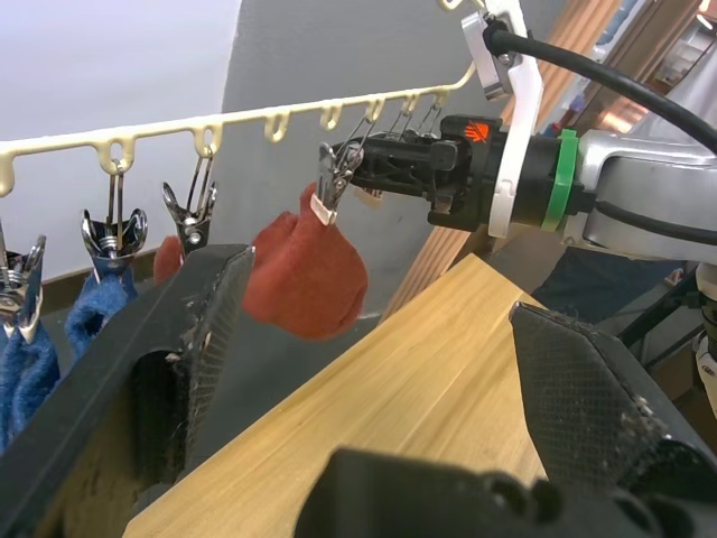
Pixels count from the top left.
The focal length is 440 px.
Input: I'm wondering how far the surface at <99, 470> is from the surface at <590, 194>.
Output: About 22.7 cm.
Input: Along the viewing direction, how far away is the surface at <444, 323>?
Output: About 47.1 cm.
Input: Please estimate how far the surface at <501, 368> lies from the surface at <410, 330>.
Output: About 10.5 cm.
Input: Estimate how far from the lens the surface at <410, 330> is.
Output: About 44.5 cm.
